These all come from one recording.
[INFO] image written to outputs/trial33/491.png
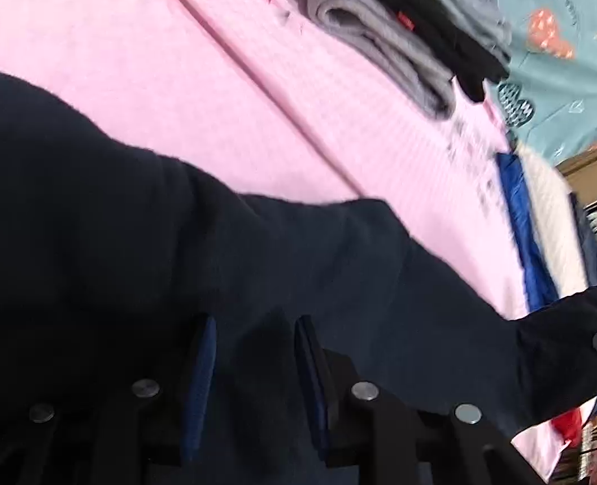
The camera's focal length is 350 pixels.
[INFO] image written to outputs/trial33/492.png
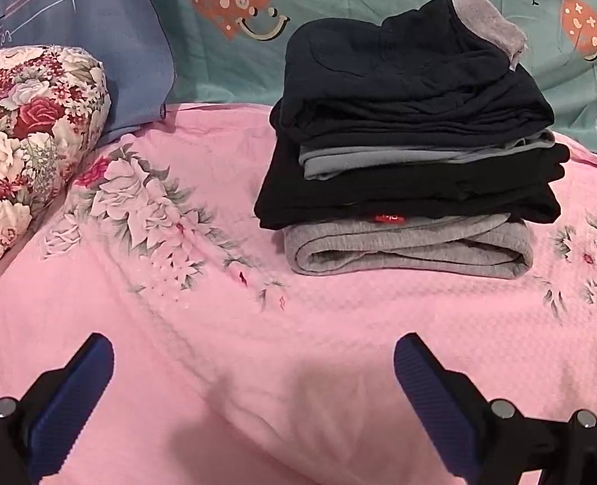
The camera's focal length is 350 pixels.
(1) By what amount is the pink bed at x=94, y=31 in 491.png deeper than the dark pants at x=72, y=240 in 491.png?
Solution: 4.3cm
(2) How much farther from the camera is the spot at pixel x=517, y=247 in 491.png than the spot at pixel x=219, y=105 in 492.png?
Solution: 9.6cm
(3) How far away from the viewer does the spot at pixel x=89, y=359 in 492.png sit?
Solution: 8.5cm
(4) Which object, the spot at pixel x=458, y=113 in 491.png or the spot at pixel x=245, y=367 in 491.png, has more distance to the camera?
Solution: the spot at pixel x=458, y=113 in 491.png
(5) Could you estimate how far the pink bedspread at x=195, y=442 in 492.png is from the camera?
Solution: 18.9cm
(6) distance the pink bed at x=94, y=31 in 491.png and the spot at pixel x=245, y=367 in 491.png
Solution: 17.7cm
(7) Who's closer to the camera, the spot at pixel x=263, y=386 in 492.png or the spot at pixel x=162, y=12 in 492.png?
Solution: the spot at pixel x=263, y=386 in 492.png
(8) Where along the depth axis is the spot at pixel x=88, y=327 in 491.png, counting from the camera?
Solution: 9.4cm
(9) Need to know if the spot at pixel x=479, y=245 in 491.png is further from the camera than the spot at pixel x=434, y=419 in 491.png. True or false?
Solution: true
